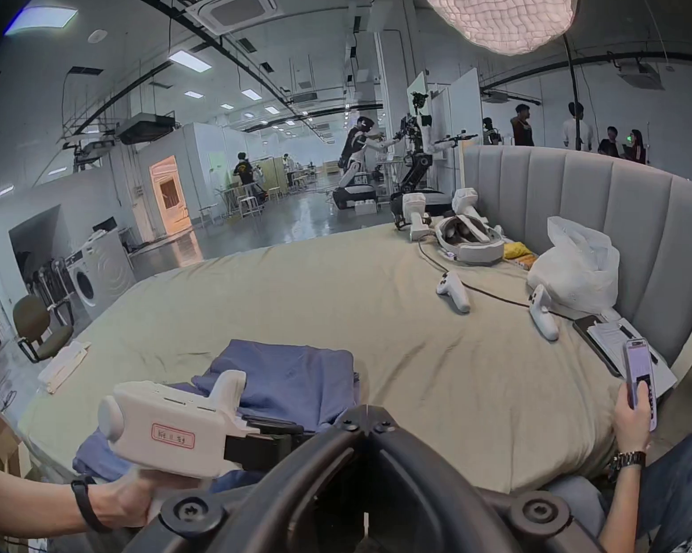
Let me know the depth of the spot at pixel (491, 394).
Answer: 0.31 m
Which one's further back, the spot at pixel (220, 229) or the spot at pixel (255, 145)?
Answer: the spot at pixel (255, 145)
What distance is the spot at pixel (195, 105) from the camera at?
Answer: 5.49 m
Camera distance of the spot at pixel (393, 96)?
Answer: 4.91 m
What's the camera's distance to the spot at pixel (368, 254)?
Answer: 0.88 m
how far away is the spot at pixel (489, 292) from the camera in this shot
Answer: 0.55 m
The spot at pixel (195, 105) and the spot at pixel (220, 229): distance?
Answer: 4.41 m
